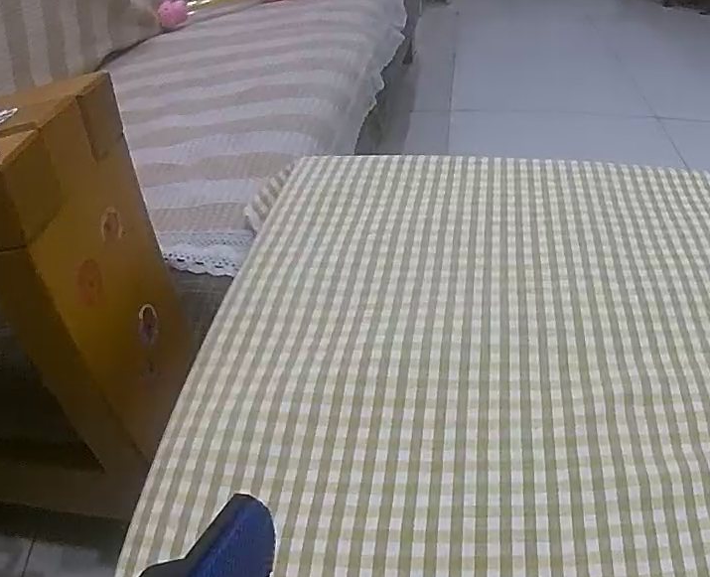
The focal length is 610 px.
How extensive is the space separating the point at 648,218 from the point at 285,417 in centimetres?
27.8

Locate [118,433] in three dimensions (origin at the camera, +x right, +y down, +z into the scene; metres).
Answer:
(-0.148, 0.082, 0.346)

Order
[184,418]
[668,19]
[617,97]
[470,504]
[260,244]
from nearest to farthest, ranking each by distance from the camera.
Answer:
[470,504]
[184,418]
[260,244]
[617,97]
[668,19]

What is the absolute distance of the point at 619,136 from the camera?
1.427 metres

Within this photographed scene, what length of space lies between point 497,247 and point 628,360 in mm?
120

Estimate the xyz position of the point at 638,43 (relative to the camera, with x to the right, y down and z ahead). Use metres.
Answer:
(1.038, -0.986, 2.060)

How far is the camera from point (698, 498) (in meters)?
0.219

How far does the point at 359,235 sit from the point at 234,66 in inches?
25.74

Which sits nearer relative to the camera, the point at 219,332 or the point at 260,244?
the point at 219,332

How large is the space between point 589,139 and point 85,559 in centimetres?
139.4

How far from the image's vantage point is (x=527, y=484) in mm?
242

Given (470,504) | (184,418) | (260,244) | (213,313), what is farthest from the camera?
(213,313)

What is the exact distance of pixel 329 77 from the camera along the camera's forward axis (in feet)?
2.728

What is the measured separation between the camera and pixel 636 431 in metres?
0.253

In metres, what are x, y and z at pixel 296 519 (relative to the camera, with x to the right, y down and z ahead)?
(-0.028, 0.096, 0.247)

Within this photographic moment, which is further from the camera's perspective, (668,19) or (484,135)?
(668,19)

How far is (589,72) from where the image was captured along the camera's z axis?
5.893 ft

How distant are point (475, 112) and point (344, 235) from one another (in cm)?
131.2

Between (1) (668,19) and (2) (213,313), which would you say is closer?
(2) (213,313)

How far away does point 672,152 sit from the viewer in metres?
1.344

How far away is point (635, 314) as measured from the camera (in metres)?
0.313

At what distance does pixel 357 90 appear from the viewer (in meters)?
0.872

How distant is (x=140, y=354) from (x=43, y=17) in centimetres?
83.6
